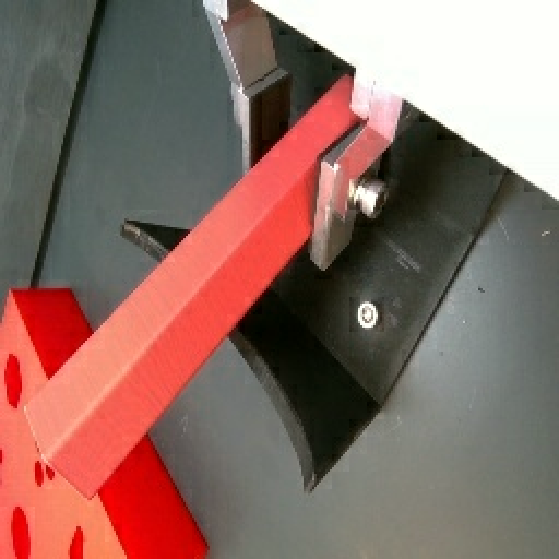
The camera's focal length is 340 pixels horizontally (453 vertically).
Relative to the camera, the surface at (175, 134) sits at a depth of 24.8cm.
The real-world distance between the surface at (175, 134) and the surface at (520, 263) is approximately 21.7cm.
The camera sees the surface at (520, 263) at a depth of 13.7cm.
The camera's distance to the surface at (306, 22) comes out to 8.6cm.
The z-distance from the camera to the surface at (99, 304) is 30.3cm.
